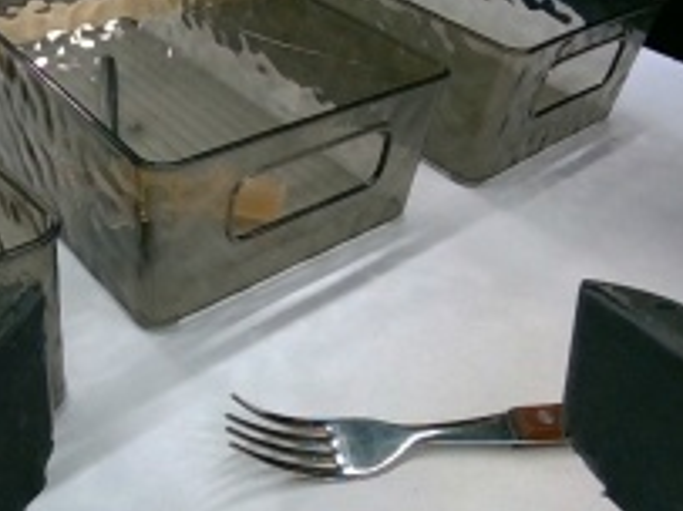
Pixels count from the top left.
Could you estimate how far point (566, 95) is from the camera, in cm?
The depth of point (566, 95) is 41.6 centimeters.
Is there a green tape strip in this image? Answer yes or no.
No
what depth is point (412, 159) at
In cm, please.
The camera's distance to point (412, 159) comes out to 33.4 centimeters.
